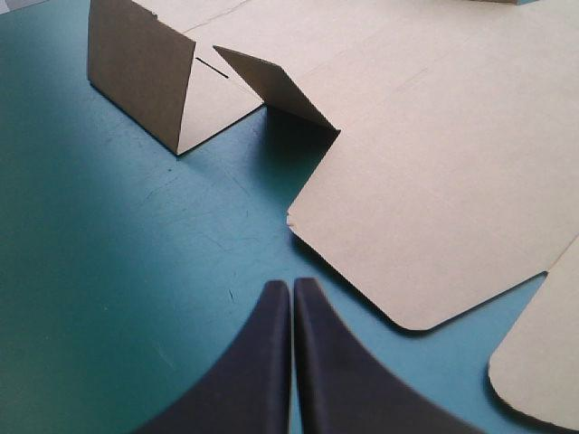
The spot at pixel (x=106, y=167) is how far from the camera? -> The camera is separated from the spot at pixel (x=106, y=167) by 389 millimeters.
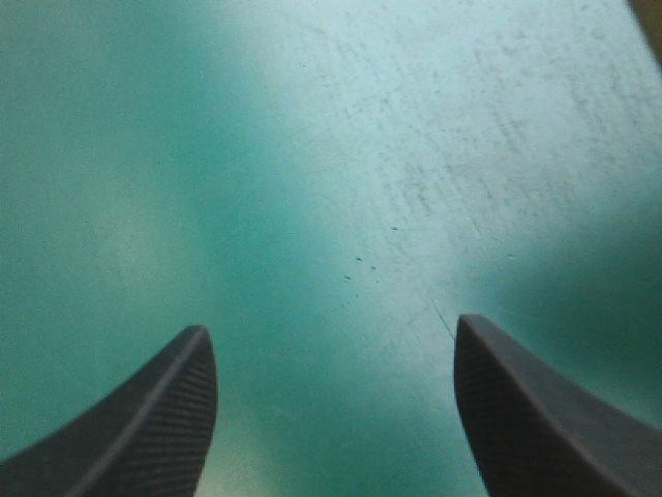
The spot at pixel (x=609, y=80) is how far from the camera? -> The camera is separated from the spot at pixel (x=609, y=80) by 335 millimeters.
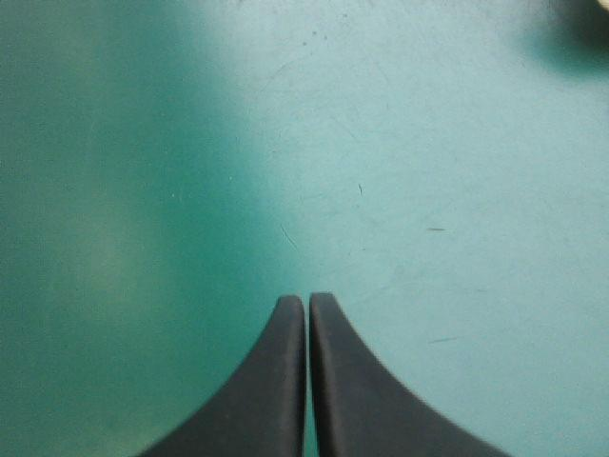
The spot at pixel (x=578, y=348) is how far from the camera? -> The camera is separated from the spot at pixel (x=578, y=348) by 230 millimeters.
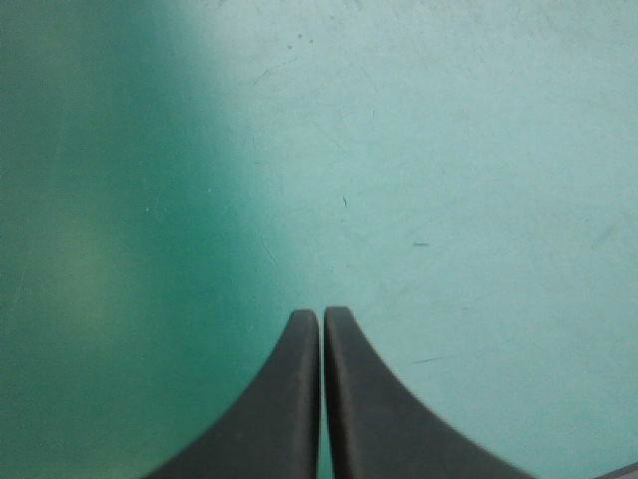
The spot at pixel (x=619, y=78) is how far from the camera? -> The camera is separated from the spot at pixel (x=619, y=78) by 326 millimeters.
